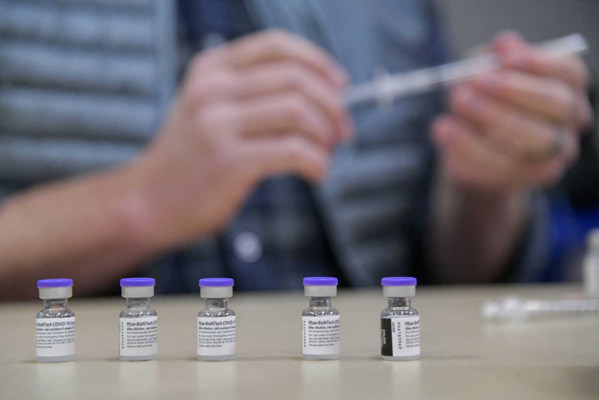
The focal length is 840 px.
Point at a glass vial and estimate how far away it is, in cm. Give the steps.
Position in the image: (320, 320)
Endpoints: (320, 276), (321, 359)
Size in pixels = sqrt((321 - 320)^2 + (359 - 276)^2) = 83 px
Actual size: about 3.7 cm
Distance = focal length * actual size / size in pixels = 840 * 3.7 / 83 = 37.4 cm
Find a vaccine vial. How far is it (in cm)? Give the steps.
Position in the image: (399, 321)
Endpoints: (398, 276), (400, 360)
Size in pixels = sqrt((400 - 398)^2 + (360 - 276)^2) = 84 px
Actual size: about 3.7 cm
Distance = focal length * actual size / size in pixels = 840 * 3.7 / 84 = 37.0 cm
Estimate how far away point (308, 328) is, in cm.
37.5
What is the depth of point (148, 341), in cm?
37.8
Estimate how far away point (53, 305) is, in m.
0.382
